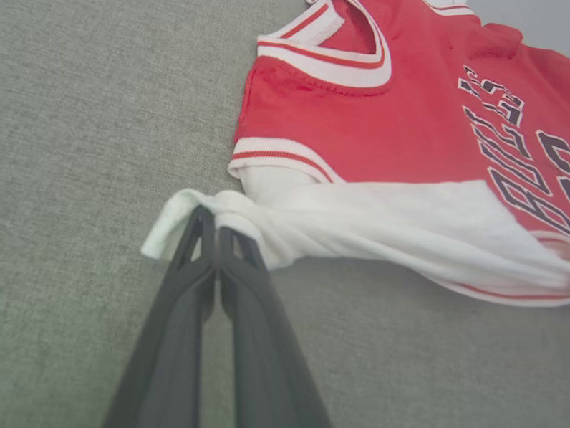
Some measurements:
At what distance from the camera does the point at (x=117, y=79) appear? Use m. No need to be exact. about 0.16 metres
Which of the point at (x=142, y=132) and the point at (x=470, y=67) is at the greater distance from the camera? the point at (x=470, y=67)
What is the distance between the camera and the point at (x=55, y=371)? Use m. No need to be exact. about 0.11 metres
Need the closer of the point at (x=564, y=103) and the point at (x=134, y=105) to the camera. the point at (x=134, y=105)
